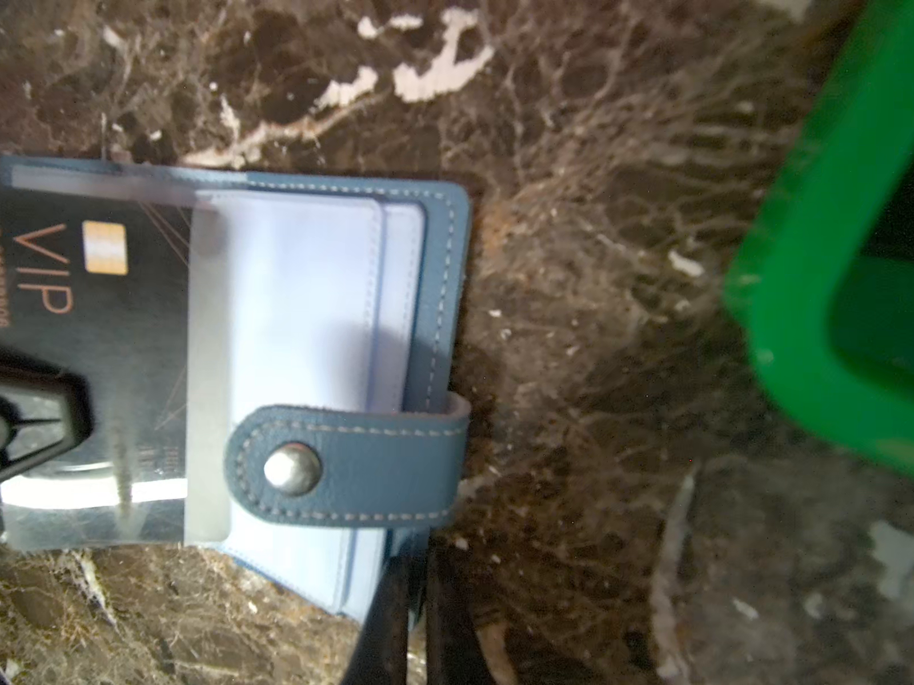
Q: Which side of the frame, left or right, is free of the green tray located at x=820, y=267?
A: left
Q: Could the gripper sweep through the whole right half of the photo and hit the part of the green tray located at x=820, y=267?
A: yes
